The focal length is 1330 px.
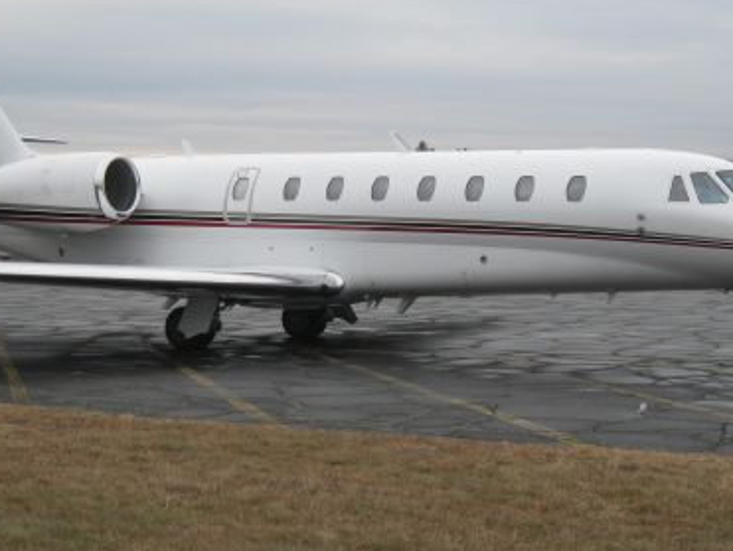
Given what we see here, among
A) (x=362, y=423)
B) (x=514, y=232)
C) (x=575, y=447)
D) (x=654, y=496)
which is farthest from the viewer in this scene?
(x=514, y=232)

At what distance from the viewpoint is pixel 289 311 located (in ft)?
62.9

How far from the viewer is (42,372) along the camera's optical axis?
1525cm

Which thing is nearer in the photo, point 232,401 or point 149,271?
point 232,401

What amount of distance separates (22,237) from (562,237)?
8777 millimetres

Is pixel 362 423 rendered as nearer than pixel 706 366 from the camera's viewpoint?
Yes

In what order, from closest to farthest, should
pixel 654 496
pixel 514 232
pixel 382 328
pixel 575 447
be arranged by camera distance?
pixel 654 496 → pixel 575 447 → pixel 514 232 → pixel 382 328

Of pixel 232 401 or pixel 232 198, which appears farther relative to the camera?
pixel 232 198

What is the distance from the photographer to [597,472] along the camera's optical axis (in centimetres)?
802

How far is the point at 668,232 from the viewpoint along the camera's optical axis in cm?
1535

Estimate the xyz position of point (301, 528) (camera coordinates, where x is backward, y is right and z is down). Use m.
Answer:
(-6.57, -0.32, 1.24)

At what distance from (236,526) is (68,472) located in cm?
169

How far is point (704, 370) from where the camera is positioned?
15013mm

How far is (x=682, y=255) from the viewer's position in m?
15.3

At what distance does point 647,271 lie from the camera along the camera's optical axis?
616 inches

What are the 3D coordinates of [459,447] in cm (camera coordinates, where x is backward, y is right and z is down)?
(-900, 62, 116)

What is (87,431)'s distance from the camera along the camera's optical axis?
957 centimetres

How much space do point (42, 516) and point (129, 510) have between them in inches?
17.4

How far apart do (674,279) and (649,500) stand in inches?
342

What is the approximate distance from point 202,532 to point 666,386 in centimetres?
807

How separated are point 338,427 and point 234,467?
109 inches

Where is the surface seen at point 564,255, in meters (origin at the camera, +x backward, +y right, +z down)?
(-16.00, 2.36, -0.24)

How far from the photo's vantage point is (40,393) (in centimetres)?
1327
